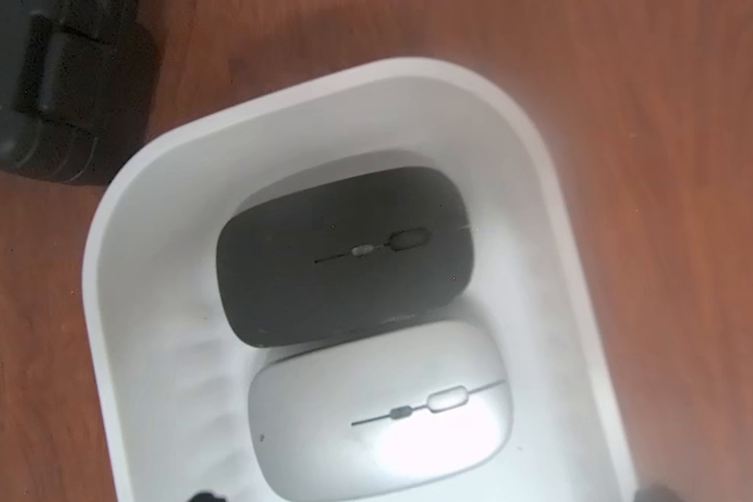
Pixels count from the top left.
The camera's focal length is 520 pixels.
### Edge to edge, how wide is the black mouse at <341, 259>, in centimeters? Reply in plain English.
Measured across, the black mouse at <341, 259> comes to 5.8 cm.

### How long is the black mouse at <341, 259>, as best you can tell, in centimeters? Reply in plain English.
Taking its longest dimension, the black mouse at <341, 259> measures about 10.8 cm.

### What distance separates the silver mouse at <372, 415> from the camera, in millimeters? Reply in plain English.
The z-distance from the camera to the silver mouse at <372, 415> is 198 mm.

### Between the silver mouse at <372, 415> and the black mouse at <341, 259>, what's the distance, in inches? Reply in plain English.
Measured in 3D, the distance from the silver mouse at <372, 415> to the black mouse at <341, 259> is 2.3 in.

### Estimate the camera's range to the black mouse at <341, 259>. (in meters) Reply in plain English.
Measured from the camera, the black mouse at <341, 259> is 0.205 m away.

